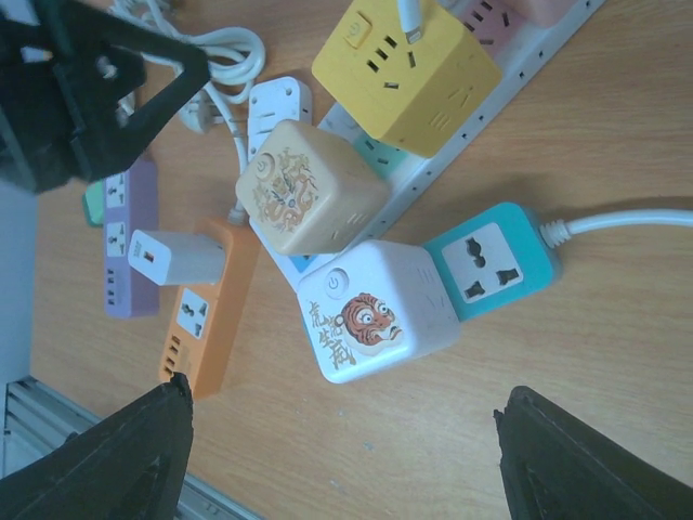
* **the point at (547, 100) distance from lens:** 23.4 cm
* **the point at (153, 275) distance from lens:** 30.3 cm
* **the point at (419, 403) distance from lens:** 27.7 cm
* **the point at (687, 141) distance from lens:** 20.0 cm
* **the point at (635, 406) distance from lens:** 21.3 cm
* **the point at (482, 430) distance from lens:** 25.5 cm
